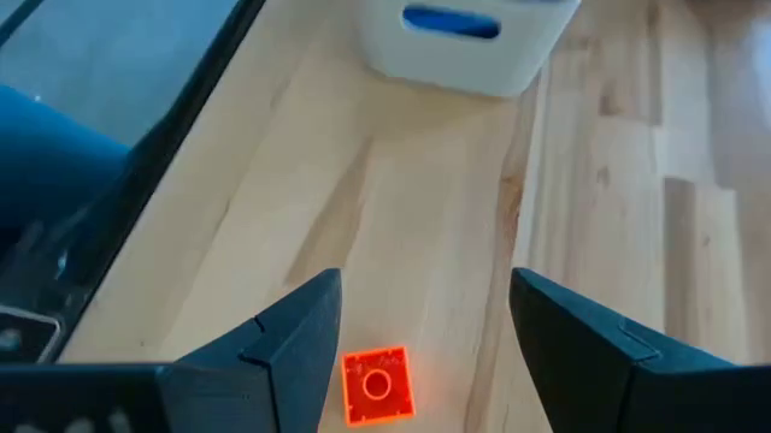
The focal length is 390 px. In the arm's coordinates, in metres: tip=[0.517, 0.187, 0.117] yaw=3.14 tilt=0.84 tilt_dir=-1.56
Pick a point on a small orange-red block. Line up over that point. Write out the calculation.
Small orange-red block: at (376, 385)
Going straight down, the gripper lands at: (417, 347)
Error right in the picture ≈ -0.020 m
Error up in the picture ≈ -0.020 m
Picture right, in the arm's axes = (cos(yaw), sin(yaw)) = (cos(3.14), sin(3.14)) = (-1.000, 0.002)
Picture up, in the arm's axes = (-sin(yaw), cos(yaw)) = (-0.002, -1.000)
Move = error right · picture right + error up · picture up = -0.020 · (-1.000, 0.002) + (-0.020) · (-0.002, -1.000) = (0.020, 0.020) m
Goal = tip + move = (0.517, 0.187) + (0.020, 0.020) = (0.537, 0.207) m
Distance to move = √(0.020² + 0.020²) = 0.028 m
Lined up to begin with (within 0.02 m)? 0.028 ≥ 0.02, so no
